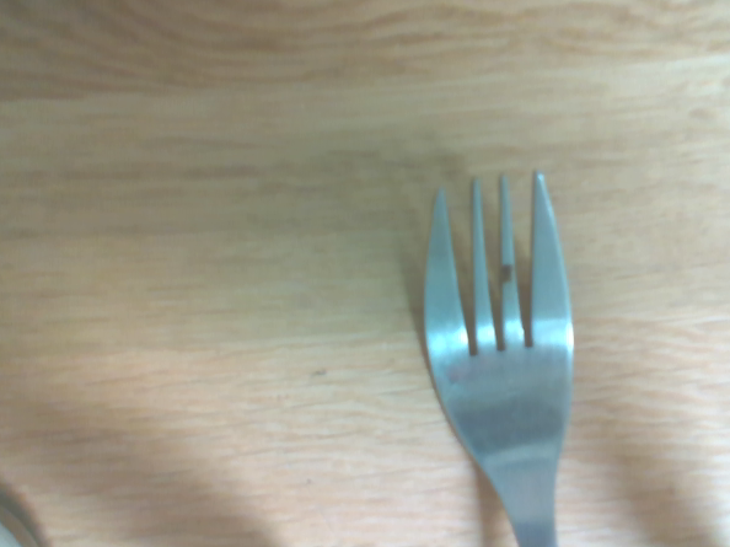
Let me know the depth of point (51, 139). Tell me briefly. The image puts point (51, 139) at a depth of 14.6 centimetres.
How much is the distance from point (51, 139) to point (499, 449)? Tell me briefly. The distance from point (51, 139) to point (499, 449) is 10.5 centimetres.
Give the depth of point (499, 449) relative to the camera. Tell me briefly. The camera sees point (499, 449) at a depth of 14.2 centimetres.
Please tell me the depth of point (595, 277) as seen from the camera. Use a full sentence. From where the picture was taken, point (595, 277) is about 14.7 centimetres away.
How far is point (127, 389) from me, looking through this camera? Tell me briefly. The camera is separated from point (127, 389) by 14.7 centimetres.
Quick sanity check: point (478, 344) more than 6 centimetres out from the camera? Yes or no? yes
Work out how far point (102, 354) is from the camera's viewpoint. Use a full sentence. The estimated depth of point (102, 354) from the camera is 14.7 centimetres.
